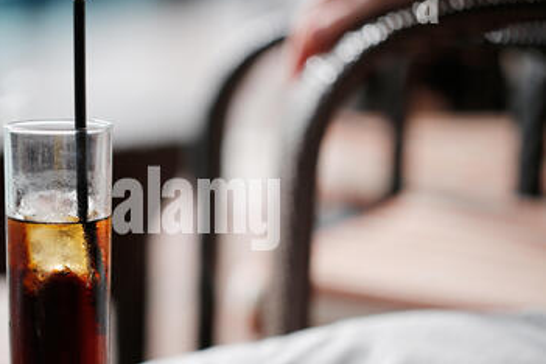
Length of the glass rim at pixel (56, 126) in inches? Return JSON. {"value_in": 2}
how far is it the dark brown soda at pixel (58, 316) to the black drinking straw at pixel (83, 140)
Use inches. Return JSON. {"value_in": 4}
